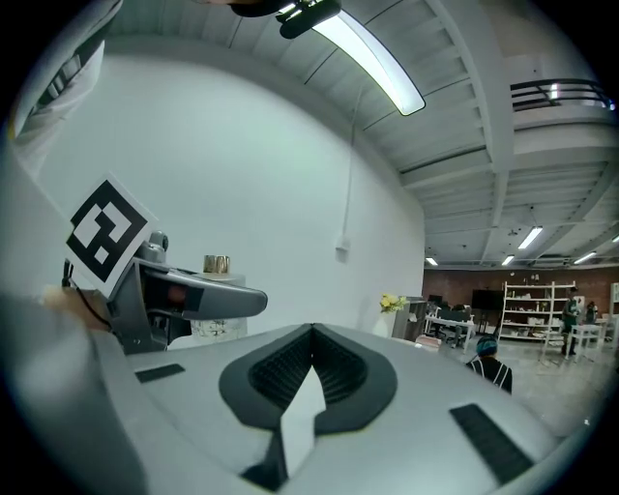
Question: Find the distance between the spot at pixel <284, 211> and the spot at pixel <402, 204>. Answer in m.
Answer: about 1.57 m

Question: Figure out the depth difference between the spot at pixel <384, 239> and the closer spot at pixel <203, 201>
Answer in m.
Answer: about 0.76 m

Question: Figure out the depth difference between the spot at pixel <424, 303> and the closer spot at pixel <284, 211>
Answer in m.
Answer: about 1.00 m

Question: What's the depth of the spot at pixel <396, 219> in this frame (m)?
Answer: about 1.43 m

